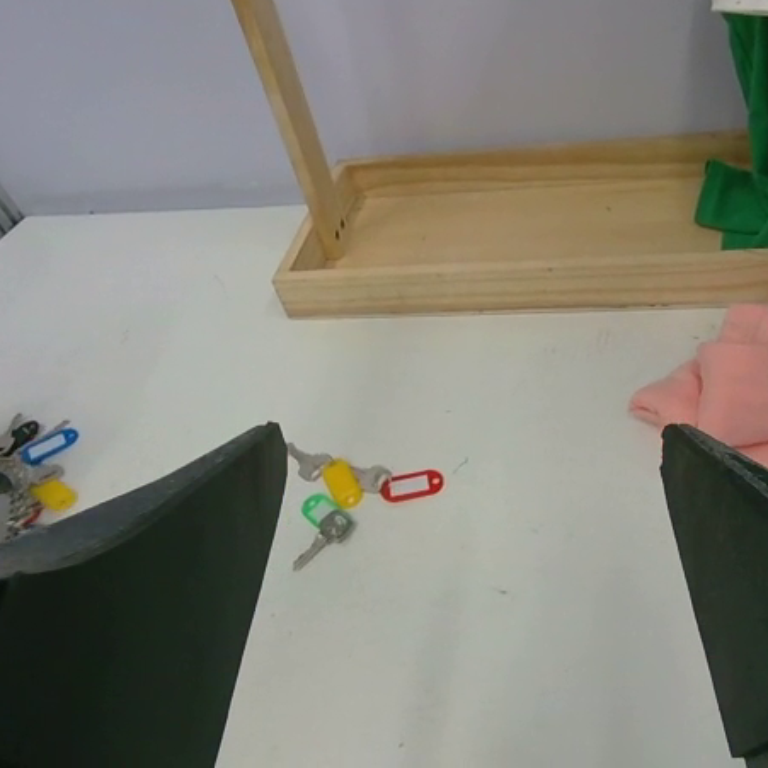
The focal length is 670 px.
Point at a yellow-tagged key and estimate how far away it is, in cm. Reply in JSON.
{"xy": [338, 477], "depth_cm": 52.3}
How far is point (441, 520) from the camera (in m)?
0.486
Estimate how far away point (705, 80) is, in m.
0.690
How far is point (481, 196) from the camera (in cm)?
78.4
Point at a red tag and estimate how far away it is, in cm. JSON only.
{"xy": [414, 486], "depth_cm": 50.9}
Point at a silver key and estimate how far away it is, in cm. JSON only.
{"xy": [338, 525], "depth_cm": 49.2}
